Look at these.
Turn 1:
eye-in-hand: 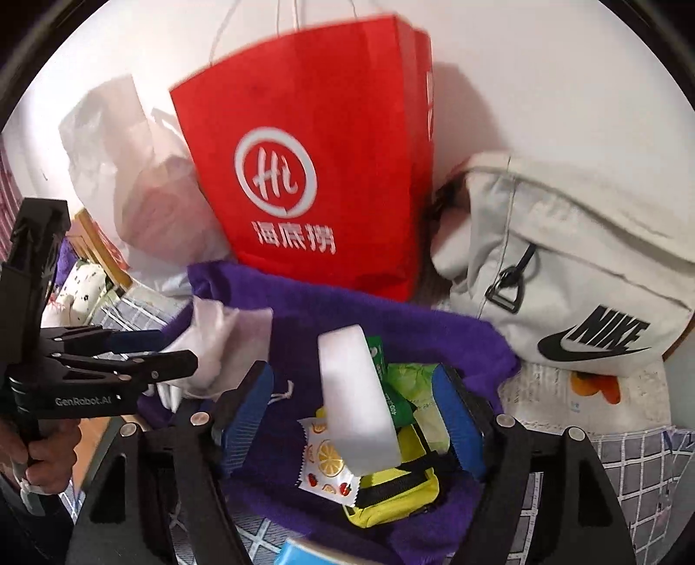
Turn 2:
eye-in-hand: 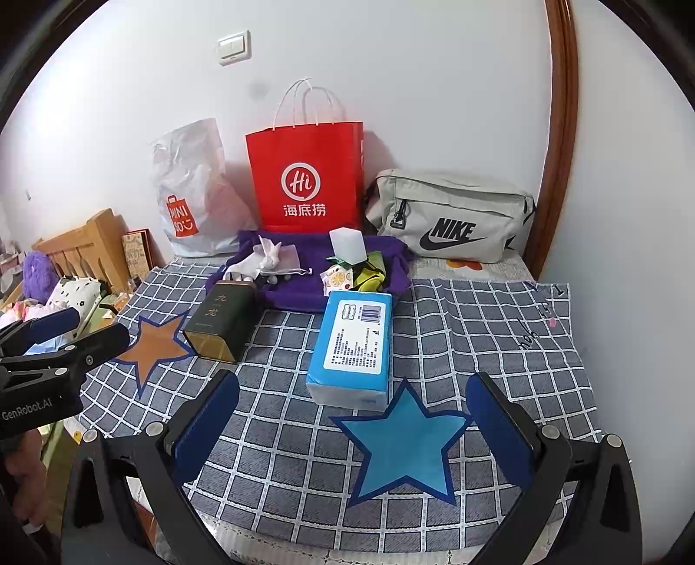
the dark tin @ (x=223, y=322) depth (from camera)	33.8 cm
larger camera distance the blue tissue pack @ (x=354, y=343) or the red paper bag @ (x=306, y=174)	the red paper bag
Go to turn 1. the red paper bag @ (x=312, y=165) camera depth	18.7 cm
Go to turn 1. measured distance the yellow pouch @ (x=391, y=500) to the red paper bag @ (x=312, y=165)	24.5 cm
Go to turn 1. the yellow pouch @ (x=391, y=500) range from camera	13.5 cm
